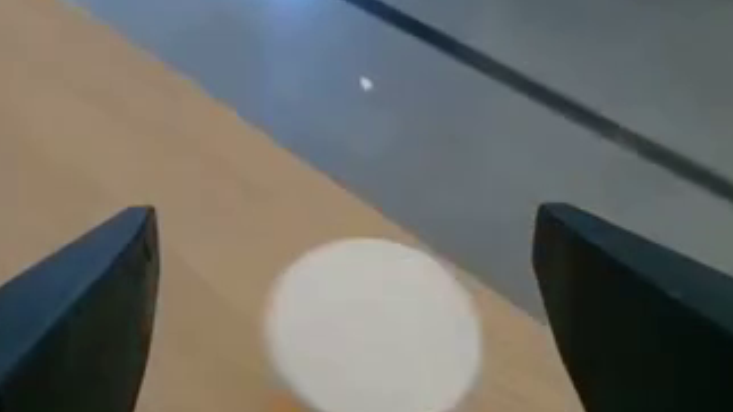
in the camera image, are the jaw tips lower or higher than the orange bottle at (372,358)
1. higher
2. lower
1
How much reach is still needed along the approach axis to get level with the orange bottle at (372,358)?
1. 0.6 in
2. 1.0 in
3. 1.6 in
2
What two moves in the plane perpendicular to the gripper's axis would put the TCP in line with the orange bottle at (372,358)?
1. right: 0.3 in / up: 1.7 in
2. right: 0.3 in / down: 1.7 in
2
